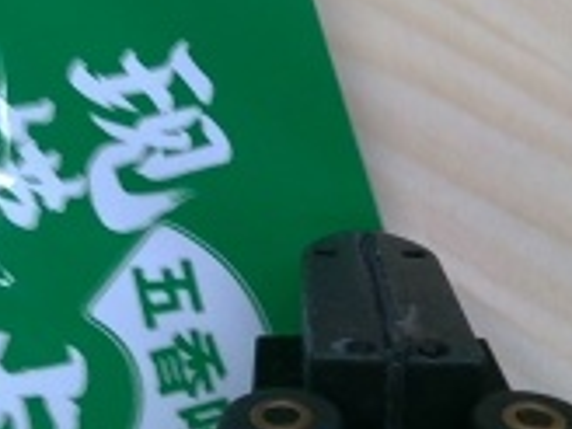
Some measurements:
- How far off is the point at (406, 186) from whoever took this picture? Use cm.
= 14.6
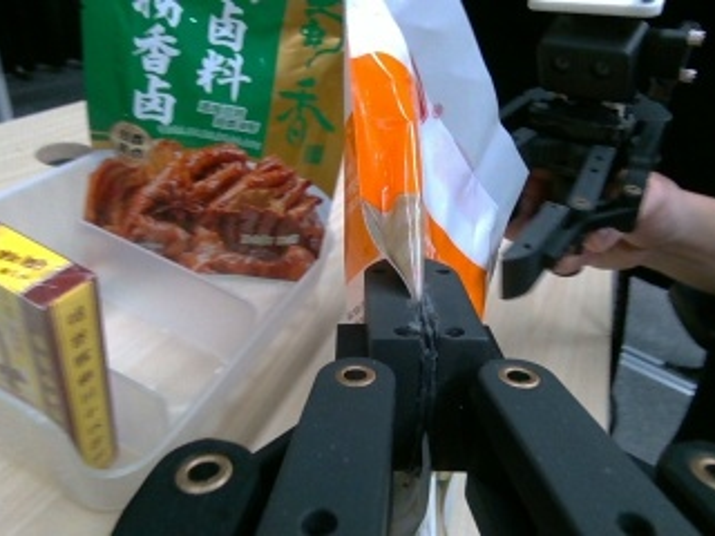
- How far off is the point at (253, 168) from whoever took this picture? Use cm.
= 31.8
